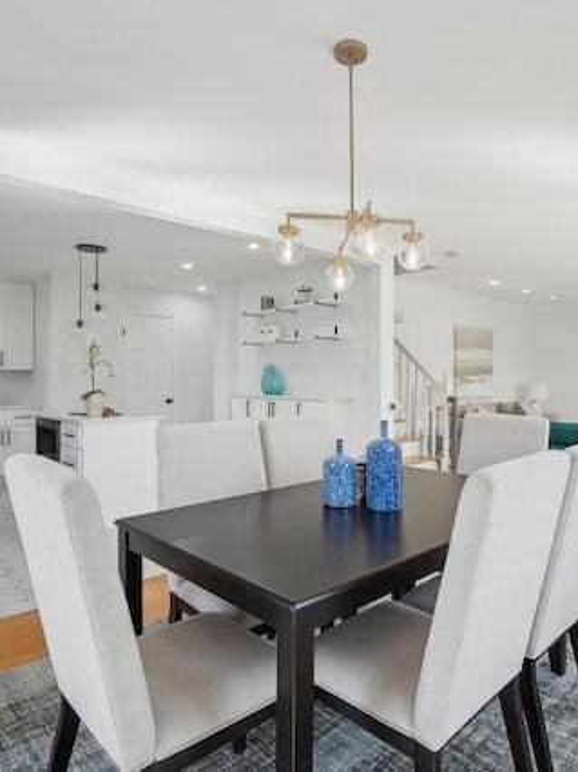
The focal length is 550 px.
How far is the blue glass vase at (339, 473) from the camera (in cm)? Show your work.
Edge pixels: (338, 438), (340, 509)
Real span ≈ 25.4 cm
Apparent span = √((340 − 338)² + (509 − 438)²) = 71 px
Depth = focal length × real span / apparent span = 550 × 25.4 / 71 = 196.8 cm
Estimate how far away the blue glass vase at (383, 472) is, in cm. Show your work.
Edge pixels: (383, 420), (383, 513)
Real span ≈ 32.8 cm
Apparent span = 513 − 420 = 93 px
Depth = focal length × real span / apparent span = 550 × 32.8 / 93 = 194.0 cm
